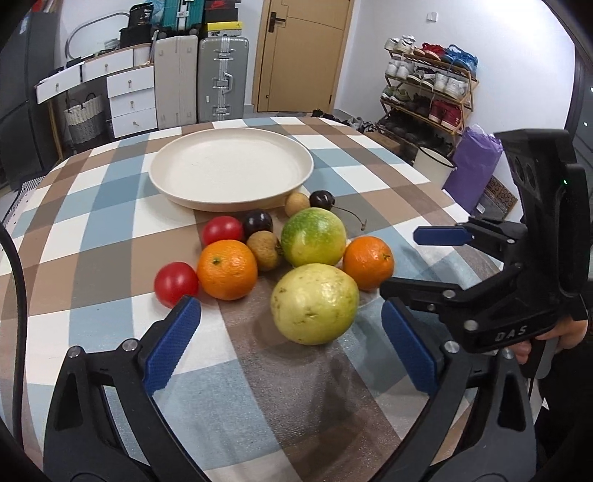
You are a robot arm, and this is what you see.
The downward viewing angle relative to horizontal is 45 degrees.
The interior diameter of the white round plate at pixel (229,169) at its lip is 19.0 centimetres.
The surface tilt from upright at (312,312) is 50 degrees.
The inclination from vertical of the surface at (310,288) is 74 degrees.
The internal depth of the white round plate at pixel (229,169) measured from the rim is 2.6 centimetres.
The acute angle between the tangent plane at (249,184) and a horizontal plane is 0 degrees.
